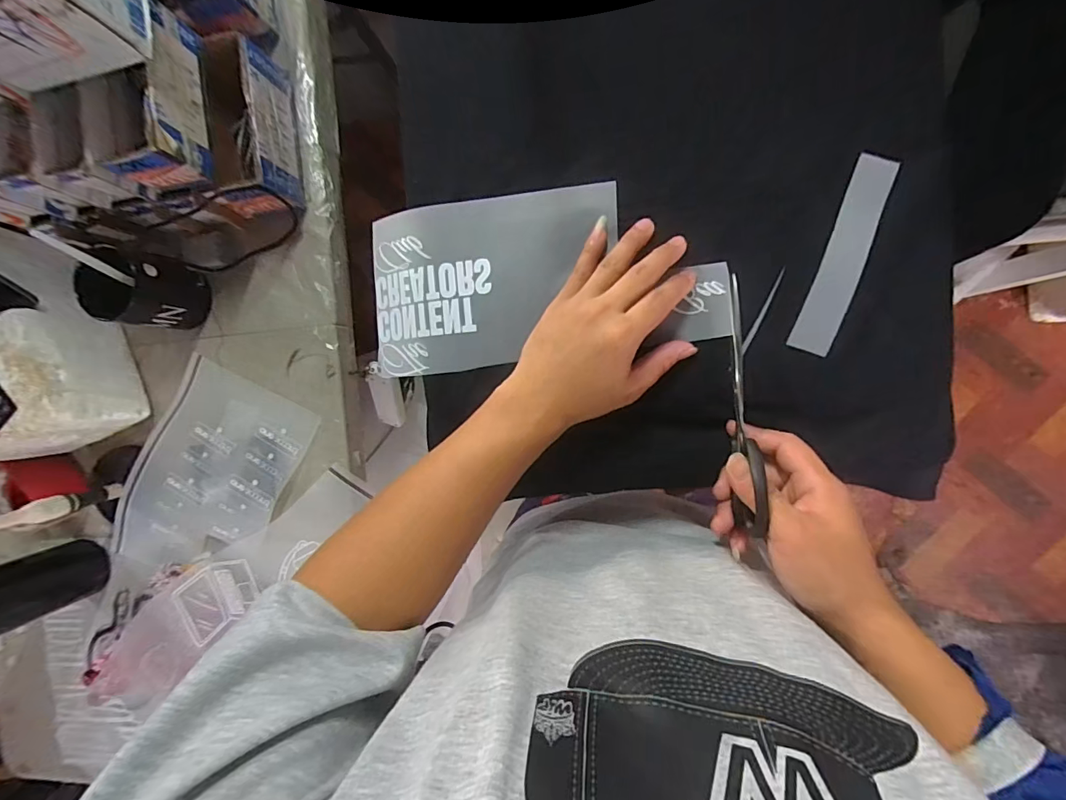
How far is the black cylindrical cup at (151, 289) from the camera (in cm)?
53.8
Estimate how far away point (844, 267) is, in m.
0.326
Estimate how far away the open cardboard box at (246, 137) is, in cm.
51.3
